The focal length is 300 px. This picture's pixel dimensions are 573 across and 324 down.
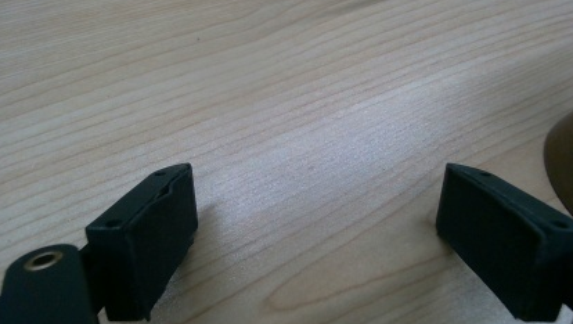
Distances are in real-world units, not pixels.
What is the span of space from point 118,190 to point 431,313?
11.2 cm

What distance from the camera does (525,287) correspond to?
6.2 cm

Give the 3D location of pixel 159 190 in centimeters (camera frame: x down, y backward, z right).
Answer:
(0.7, -7.4, -3.1)

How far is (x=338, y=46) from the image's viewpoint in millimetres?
143

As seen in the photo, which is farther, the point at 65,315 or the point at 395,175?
the point at 395,175

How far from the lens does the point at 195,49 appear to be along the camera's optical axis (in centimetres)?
14.2

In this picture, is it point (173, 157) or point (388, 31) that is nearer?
point (173, 157)

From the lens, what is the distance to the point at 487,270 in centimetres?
7.2

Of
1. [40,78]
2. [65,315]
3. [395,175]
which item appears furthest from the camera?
[40,78]

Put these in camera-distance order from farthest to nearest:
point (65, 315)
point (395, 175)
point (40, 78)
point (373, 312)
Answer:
point (40, 78) > point (395, 175) > point (373, 312) > point (65, 315)

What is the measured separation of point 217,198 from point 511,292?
8.7 centimetres

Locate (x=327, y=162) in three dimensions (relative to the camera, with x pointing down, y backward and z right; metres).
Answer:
(0.000, -0.114, 0.015)

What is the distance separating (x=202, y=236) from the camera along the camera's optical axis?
0.101 meters

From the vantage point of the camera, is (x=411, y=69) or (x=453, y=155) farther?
(x=411, y=69)

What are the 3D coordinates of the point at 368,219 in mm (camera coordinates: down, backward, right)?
(20, -103, 28)

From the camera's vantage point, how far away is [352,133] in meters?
0.120

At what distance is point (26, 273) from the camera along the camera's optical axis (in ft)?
0.182

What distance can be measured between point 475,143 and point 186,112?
117 millimetres

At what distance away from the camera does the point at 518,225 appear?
0.063 meters

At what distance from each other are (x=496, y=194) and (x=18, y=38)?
8.10 inches

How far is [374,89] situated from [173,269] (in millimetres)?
104

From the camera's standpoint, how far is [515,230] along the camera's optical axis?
0.064 m

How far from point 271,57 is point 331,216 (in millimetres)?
79
